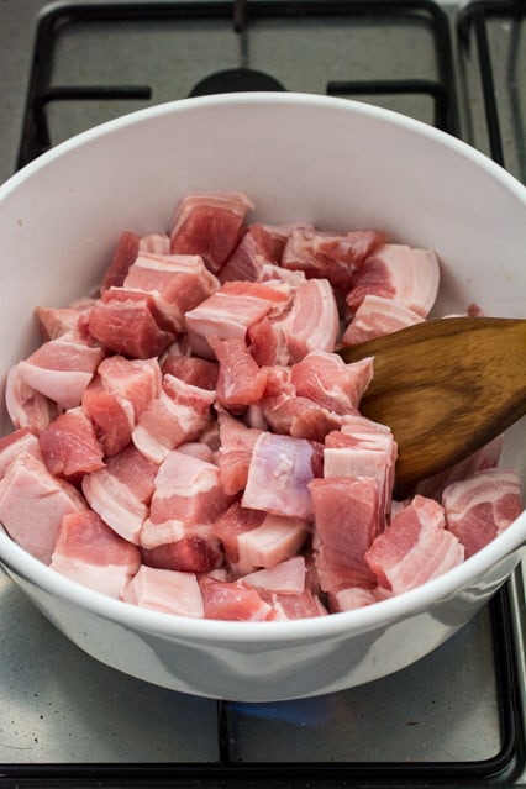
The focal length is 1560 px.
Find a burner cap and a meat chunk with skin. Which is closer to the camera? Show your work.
Burner cap: pixel (236, 82), depth ≈ 86.6 cm
Meat chunk with skin: pixel (329, 253), depth ≈ 76.5 cm
Comparison: 76.5 < 86.6
Closer to the camera: meat chunk with skin
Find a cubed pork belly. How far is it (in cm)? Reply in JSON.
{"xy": [345, 521], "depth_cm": 64.9}
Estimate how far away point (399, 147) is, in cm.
74.9
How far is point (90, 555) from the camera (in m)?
0.663
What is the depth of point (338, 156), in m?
0.764
